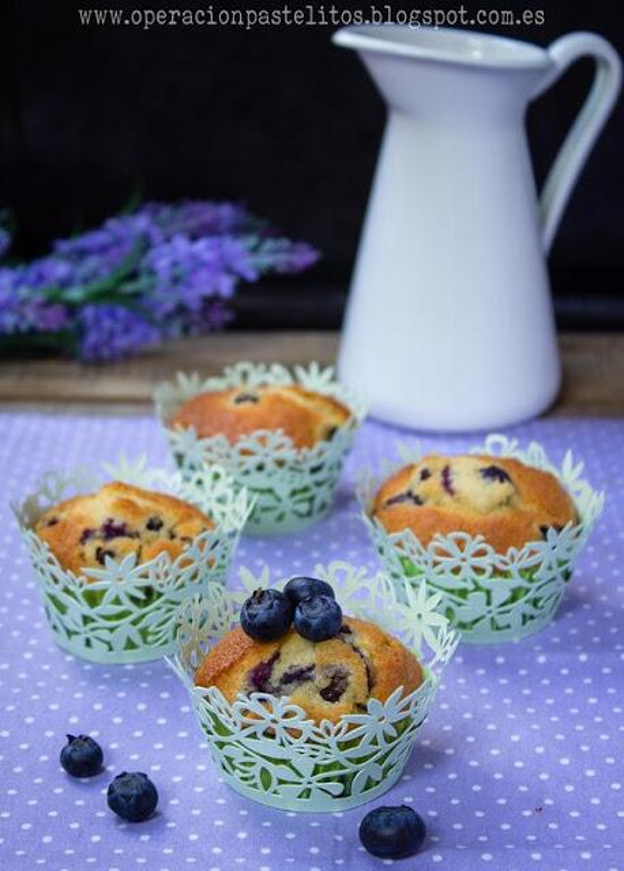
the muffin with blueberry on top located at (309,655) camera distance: 61 cm
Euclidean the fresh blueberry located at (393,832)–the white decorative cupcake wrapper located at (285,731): 4 cm
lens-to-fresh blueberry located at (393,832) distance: 59 cm
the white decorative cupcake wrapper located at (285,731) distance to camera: 59 cm
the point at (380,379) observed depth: 85 cm
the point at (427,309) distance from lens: 83 cm
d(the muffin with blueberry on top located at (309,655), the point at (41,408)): 30 cm
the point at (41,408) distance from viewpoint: 88 cm
